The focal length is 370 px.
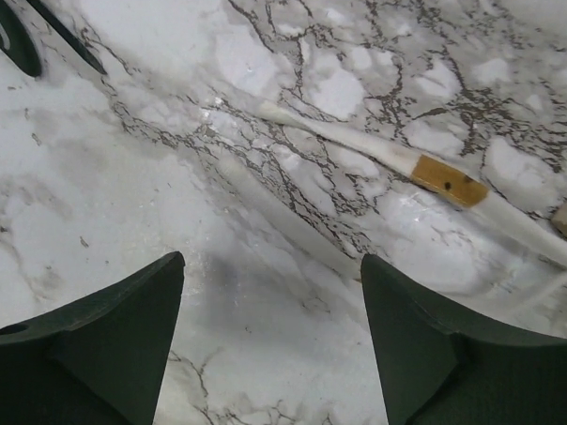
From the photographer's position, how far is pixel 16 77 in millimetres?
174

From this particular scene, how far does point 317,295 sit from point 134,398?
93mm

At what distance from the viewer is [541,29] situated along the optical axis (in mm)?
158

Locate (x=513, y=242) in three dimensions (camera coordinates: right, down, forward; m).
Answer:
(0.106, 0.014, 0.166)

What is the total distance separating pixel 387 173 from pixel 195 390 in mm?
141

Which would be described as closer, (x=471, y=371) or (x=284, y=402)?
(x=471, y=371)

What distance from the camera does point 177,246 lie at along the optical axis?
17.6cm

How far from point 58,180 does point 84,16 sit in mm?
77

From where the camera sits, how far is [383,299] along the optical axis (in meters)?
0.12

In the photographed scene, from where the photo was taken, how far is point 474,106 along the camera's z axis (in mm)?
163

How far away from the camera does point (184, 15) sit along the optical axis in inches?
6.58

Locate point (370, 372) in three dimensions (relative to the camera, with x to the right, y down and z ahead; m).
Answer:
(0.042, 0.077, 0.175)

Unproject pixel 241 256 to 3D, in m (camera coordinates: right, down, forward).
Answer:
(-0.020, 0.021, 0.175)

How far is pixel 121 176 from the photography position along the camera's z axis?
175 mm

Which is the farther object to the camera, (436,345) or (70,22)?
(70,22)

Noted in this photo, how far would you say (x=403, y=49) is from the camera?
0.533 feet

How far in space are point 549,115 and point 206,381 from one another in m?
0.20

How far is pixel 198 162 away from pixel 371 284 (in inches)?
3.76

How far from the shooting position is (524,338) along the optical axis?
0.07 metres

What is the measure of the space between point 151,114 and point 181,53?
0.03m
